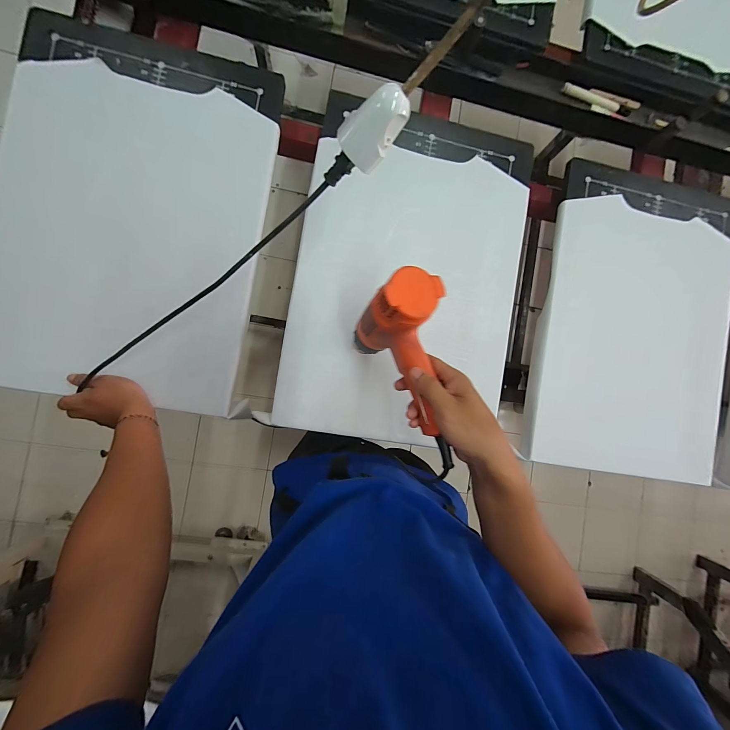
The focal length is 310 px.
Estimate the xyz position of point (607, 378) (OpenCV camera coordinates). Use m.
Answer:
(0.632, 0.034, 0.816)

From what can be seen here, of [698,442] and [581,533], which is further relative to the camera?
[581,533]

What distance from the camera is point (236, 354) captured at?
531mm

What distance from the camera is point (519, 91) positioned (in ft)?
2.005

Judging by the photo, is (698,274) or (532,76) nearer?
(532,76)

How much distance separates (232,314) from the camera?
0.520 metres

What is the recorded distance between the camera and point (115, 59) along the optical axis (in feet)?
1.679

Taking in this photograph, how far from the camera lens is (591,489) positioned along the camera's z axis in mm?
1671

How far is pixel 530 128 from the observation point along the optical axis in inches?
64.33

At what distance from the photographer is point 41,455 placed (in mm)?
1414

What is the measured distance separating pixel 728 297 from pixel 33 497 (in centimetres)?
249.5

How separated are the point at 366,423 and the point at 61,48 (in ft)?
2.618

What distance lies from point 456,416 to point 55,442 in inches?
74.85

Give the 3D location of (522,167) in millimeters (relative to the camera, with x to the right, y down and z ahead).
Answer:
(304, -382, 604)

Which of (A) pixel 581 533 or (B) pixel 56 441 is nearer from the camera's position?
(B) pixel 56 441

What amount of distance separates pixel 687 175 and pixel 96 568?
136.3 centimetres

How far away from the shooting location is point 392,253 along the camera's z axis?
56.7 cm

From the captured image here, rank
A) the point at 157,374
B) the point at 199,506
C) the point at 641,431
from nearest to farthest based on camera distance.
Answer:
1. the point at 157,374
2. the point at 641,431
3. the point at 199,506

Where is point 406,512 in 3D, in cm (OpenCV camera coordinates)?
(4.8, 16.8, 35.6)

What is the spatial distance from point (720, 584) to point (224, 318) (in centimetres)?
267.3

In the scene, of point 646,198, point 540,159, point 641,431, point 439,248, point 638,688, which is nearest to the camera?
point 638,688

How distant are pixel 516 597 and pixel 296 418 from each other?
0.382m

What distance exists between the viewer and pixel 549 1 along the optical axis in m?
0.625
